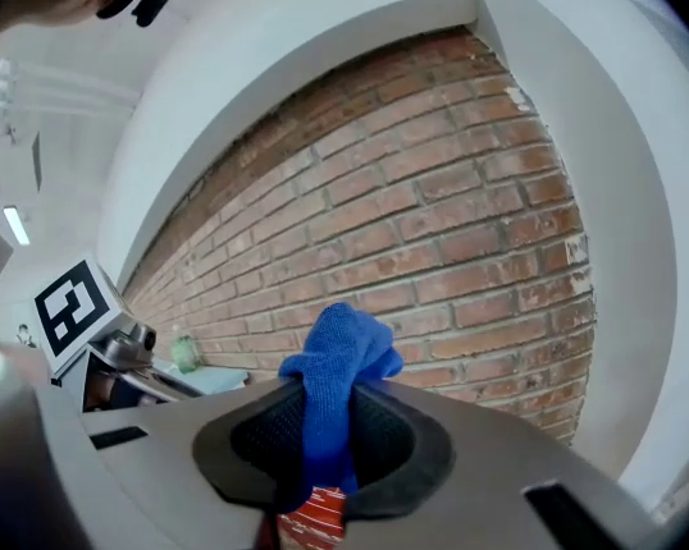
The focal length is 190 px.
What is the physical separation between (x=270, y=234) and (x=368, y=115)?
36.5cm

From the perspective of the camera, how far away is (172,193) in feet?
1.727

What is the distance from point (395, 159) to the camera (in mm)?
350

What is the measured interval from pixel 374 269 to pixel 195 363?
2.658 ft

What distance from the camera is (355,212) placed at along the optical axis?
1.278 feet

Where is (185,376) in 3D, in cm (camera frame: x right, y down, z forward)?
(-63.0, 41.2, 57.2)

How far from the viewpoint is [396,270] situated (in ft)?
1.224

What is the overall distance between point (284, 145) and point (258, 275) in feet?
1.178

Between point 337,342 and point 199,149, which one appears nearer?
point 337,342

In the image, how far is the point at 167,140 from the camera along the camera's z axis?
0.402 meters

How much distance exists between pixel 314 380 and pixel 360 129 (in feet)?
1.518

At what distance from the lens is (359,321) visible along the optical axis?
105mm

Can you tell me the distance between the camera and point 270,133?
44.5 cm

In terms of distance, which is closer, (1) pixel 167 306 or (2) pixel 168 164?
(2) pixel 168 164

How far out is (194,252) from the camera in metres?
0.624

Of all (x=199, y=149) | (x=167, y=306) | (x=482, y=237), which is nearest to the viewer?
(x=482, y=237)

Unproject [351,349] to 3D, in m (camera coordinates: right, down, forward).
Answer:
(0.004, 0.039, 0.098)
